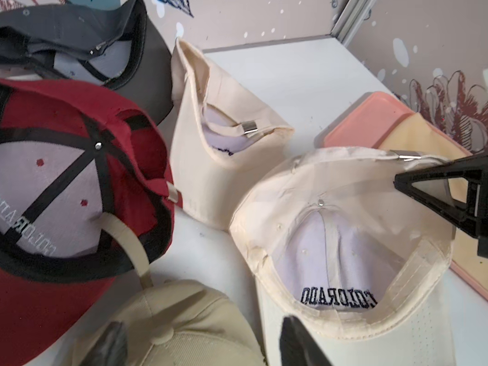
<question>The strap at column 112, row 226, relative to the gripper: left side or right side?</question>
<answer>left</answer>
<question>You're trying to reach the beige baseball cap at column 347, row 250. Move left or right?</question>
<answer>right</answer>
<question>Tell me the along-axis distance from the gripper's tips to the strap at column 112, row 226. Round it.</question>
<answer>0.19 m</answer>
<question>Given the gripper's current pointing direction, how far ahead of the fingertips is the beige baseball cap at column 347, row 250? Round it.</question>
<answer>0.22 m</answer>
